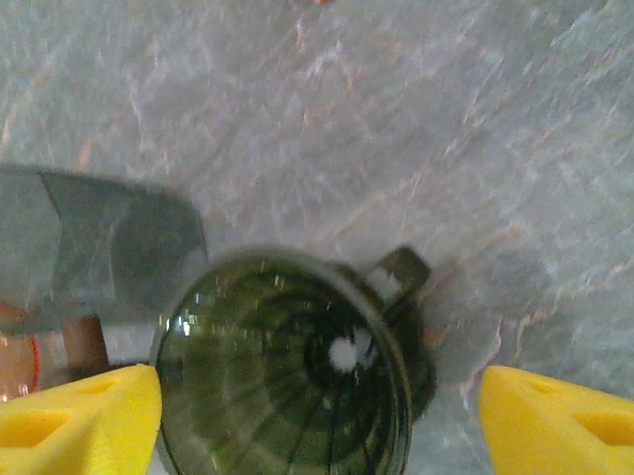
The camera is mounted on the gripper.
(1) Is the dark dripper at (276, 372) more distant from the camera than 49 cm? If something is missing from the image, reply 'unknown'.
Solution: no
(2) Estimate the distance from the camera to the spot at pixel (362, 415). In cm, please.
Solution: 18.1 cm
